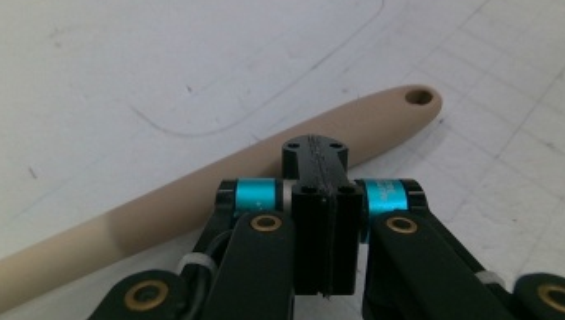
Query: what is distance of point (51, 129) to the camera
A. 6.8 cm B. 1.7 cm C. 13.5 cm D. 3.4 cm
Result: C
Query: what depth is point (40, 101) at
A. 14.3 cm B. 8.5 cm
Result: A
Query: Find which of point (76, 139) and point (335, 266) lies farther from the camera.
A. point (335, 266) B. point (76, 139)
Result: B
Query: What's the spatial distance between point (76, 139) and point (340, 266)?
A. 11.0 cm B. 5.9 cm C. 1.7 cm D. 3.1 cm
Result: A
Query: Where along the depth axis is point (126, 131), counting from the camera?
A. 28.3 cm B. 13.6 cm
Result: B
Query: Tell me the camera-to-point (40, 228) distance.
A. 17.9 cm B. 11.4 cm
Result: B
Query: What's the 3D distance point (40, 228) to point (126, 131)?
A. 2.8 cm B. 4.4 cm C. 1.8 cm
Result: B
